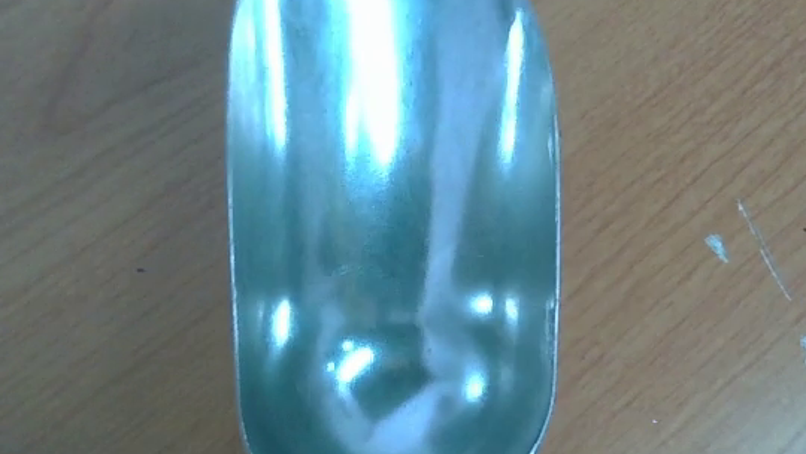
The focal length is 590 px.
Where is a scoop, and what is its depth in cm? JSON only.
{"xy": [393, 154], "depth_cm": 13.3}
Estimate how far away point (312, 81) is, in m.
0.128
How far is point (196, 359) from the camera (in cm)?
13.8
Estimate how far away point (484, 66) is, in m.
0.138
